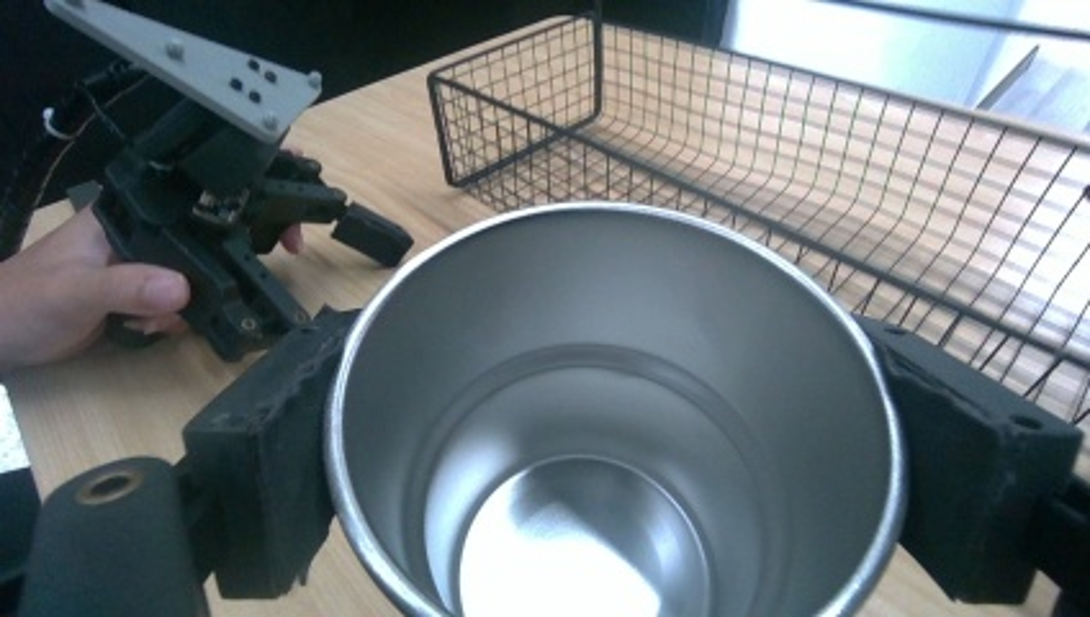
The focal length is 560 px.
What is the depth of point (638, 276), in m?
0.096
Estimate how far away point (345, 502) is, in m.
0.063
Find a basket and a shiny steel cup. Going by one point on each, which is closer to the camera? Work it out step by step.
Basket: pixel (919, 199), depth: about 34.1 cm
Shiny steel cup: pixel (615, 451), depth: about 12.4 cm
Depths: 12.4 < 34.1
Answer: shiny steel cup
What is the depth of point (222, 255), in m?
0.232
